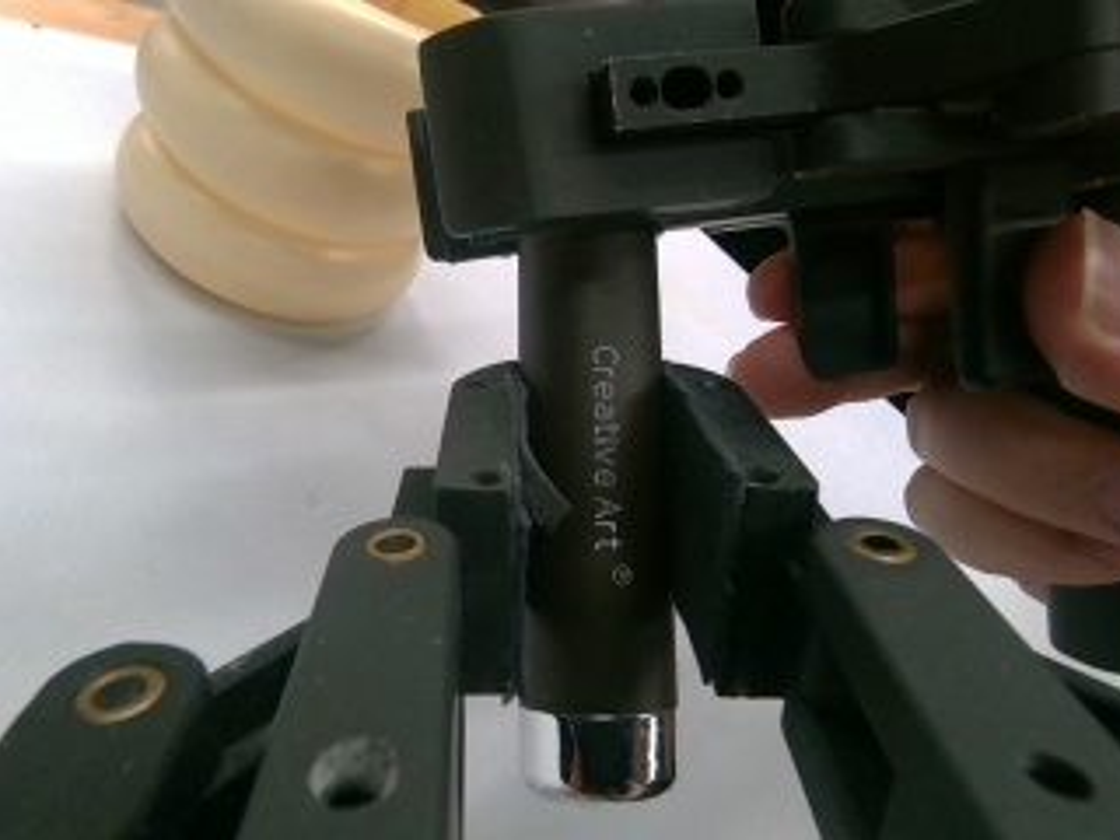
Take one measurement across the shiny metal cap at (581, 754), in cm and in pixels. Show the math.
Physical size ≈ 1.7 cm
Opposite edges: (522, 753), (672, 756)
Apparent size = √((672 − 522)² + (756 − 753)²) = 150 px
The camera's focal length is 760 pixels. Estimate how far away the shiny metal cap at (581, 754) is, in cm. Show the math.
Depth = focal length × physical size ÷ apparent size = 760 × 1.7 ÷ 150 = 8.6 cm
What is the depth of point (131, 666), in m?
0.060
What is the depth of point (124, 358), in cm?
20.5
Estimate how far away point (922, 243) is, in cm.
13.6
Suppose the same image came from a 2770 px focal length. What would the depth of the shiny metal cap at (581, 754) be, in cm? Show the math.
Depth = focal length × physical size ÷ apparent size = 2770 × 1.7 ÷ 150 = 31.4 cm
